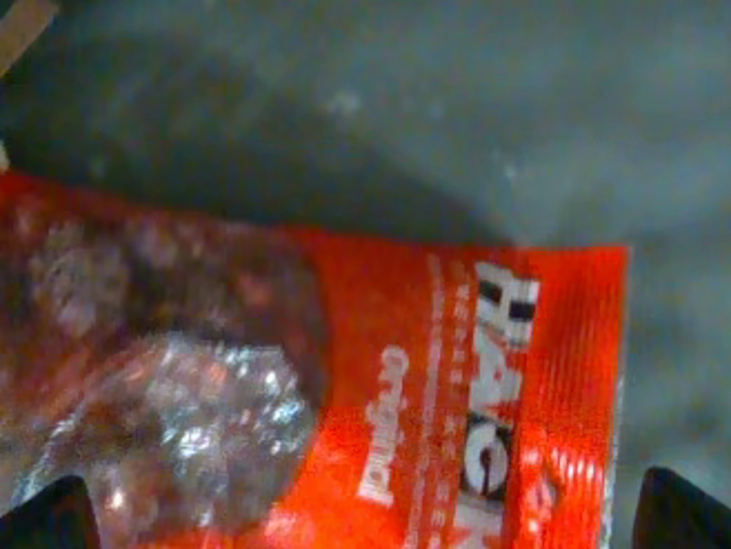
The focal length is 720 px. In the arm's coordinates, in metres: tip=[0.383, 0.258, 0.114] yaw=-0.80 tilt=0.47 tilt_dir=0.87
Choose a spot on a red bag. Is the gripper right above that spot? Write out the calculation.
Red bag: at (321, 398)
Spot straight below the gripper: (378, 431)
Error right in the image ~ -0.011 m
Error up in the image ~ 0.006 m
Image right, in the arm's axes = (cos(yaw), sin(yaw)) = (cos(-0.80), sin(-0.80)) = (0.697, -0.717)
Image up, in the arm's axes = (-sin(yaw), cos(yaw)) = (0.717, 0.697)
Move = error right * image right + error up * image up = -0.011 * (0.697, -0.717) + 0.006 * (0.717, 0.697) = (-0.003, 0.012) m
New position = tip + move = (0.383, 0.258) + (-0.003, 0.012) = (0.380, 0.270) m
Length of the move = sqrt((-0.003)**2 + 0.012**2) = 0.012 m
Lined up (within 0.02 m)? 0.012 < 0.02, so yes
